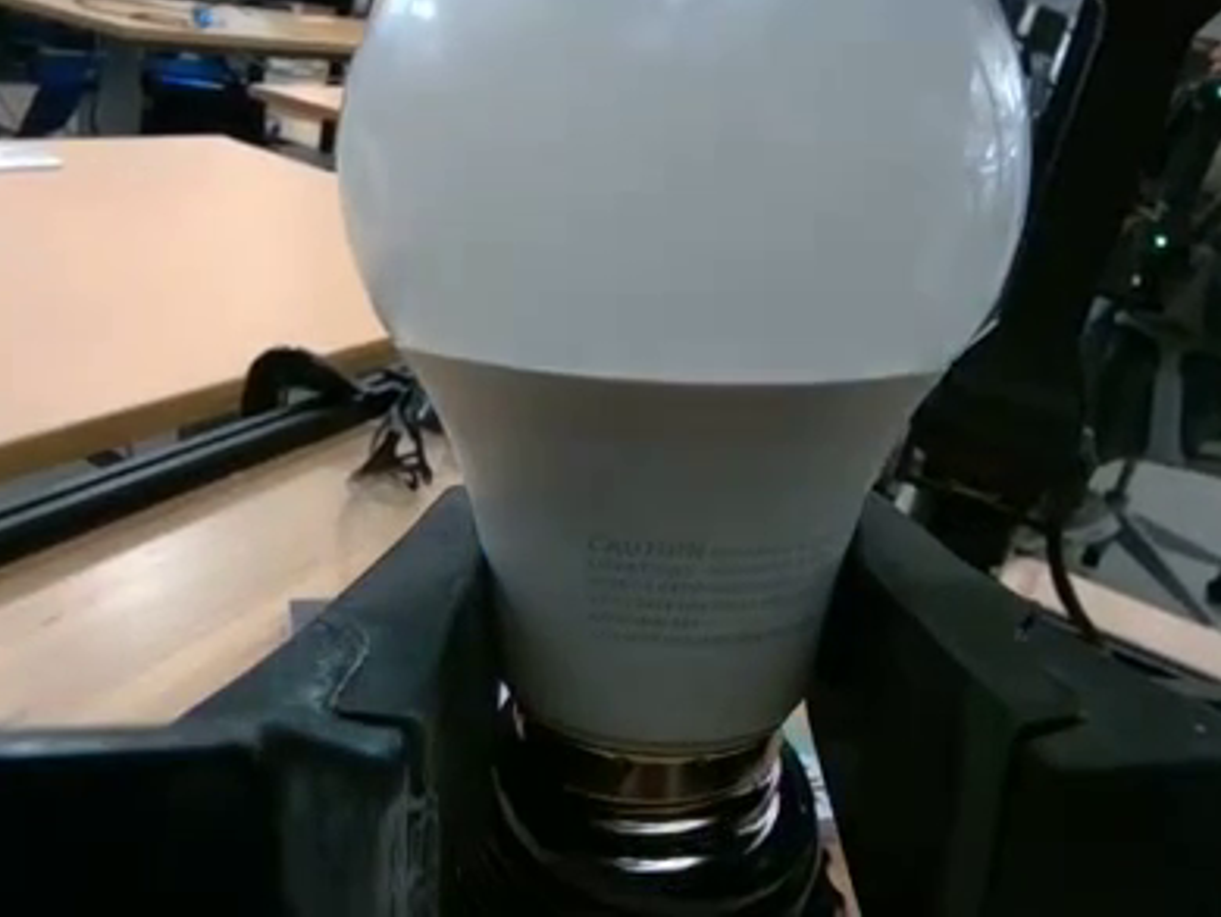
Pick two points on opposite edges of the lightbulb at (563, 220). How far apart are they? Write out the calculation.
True size ~ 4.9 cm
Endpoints: (346, 112), (920, 399)
Apparent size = sqrt((920 - 346)**2 + (399 - 112)**2) = 642 px
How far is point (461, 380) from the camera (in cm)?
7.6
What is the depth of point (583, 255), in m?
0.069
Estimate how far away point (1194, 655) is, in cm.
56.8
